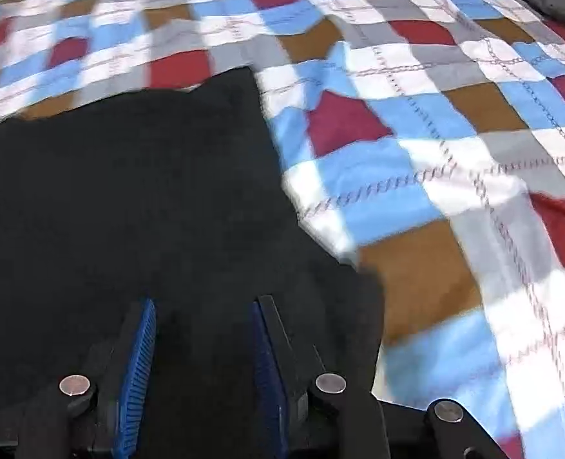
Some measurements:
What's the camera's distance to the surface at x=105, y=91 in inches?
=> about 14.7 inches
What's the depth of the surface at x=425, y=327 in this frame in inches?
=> about 8.7 inches
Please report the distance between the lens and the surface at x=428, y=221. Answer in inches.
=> about 10.3 inches
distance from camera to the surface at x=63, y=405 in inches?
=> about 2.5 inches
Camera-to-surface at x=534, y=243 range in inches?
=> about 9.7 inches
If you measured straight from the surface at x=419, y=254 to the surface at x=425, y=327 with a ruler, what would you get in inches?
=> about 2.0 inches
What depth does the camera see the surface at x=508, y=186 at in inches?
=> about 10.9 inches
